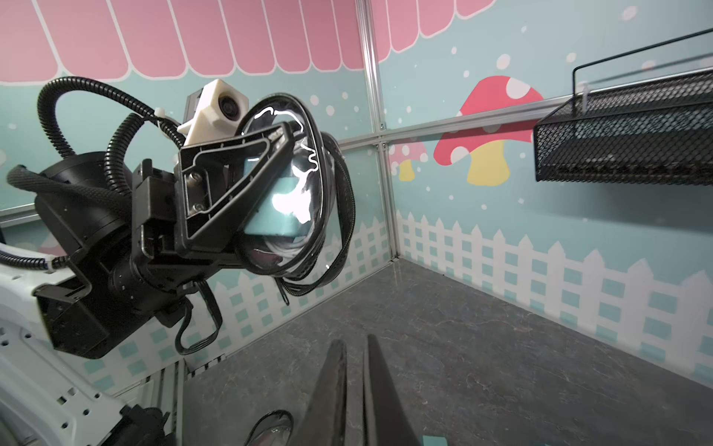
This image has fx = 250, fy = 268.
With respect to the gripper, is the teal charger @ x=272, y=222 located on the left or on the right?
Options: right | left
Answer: left
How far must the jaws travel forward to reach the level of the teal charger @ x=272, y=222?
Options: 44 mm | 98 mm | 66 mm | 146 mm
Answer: 66 mm
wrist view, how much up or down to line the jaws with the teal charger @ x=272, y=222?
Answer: Up by 20 mm
